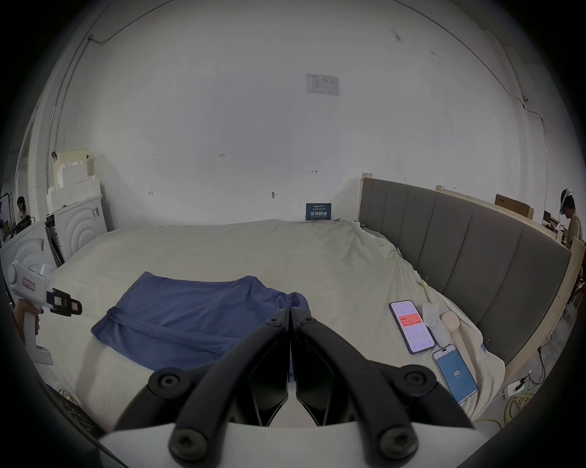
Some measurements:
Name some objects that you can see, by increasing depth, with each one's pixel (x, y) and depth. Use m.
smartphone: [417, 338], 0.289 m
blue folded cloth: [159, 322], 0.327 m
dark blue sign: [314, 211], 1.189 m

